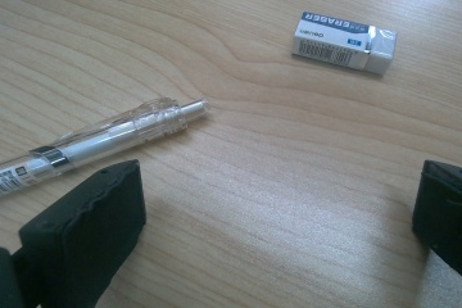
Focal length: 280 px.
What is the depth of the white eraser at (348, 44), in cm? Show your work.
Actual size: about 4.3 cm
Edge pixels: (295, 32), (393, 54)
Size in the image = sqrt((393 - 295)^2 + (54 - 32)^2) = 100 px
Distance = focal length * actual size / size in the image = 280 * 4.3 / 100 = 12.0 cm
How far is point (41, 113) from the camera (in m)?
0.118
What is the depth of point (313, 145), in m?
0.111
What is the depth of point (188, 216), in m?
0.099
